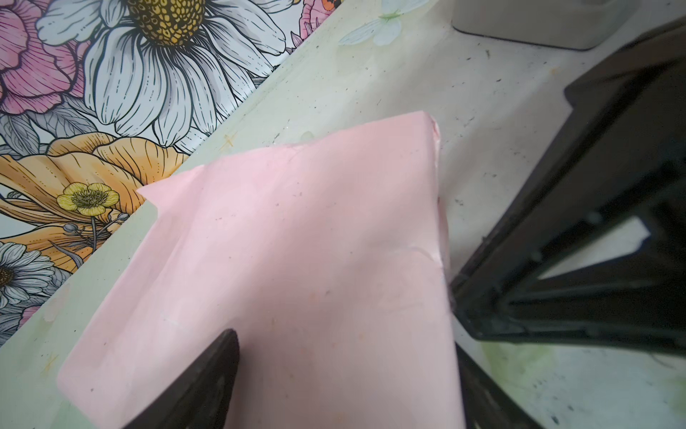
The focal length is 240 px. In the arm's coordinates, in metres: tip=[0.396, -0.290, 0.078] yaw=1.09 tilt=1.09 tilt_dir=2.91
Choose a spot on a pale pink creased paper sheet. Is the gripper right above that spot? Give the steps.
Pale pink creased paper sheet: pixel (289, 247)
Going straight down, the gripper lands at: (332, 346)
Offset right in the image ~ -0.016 m
Offset up in the image ~ 0.037 m
Image right, in the arm's axes = (cos(yaw), sin(yaw)) = (cos(1.09), sin(1.09)) = (0.462, 0.887)
Image up, in the arm's axes = (-sin(yaw), cos(yaw)) = (-0.887, 0.462)
Move = offset right * image right + offset up * image up = -0.016 * (0.462, 0.887) + 0.037 * (-0.887, 0.462) = (-0.040, 0.003) m
Target = tip + move = (0.396, -0.290) + (-0.040, 0.003) = (0.356, -0.287) m
Distance to move = sqrt((-0.040)**2 + 0.003**2) = 0.040 m
Lined up (within 0.02 m)? 0.040 >= 0.02, so no
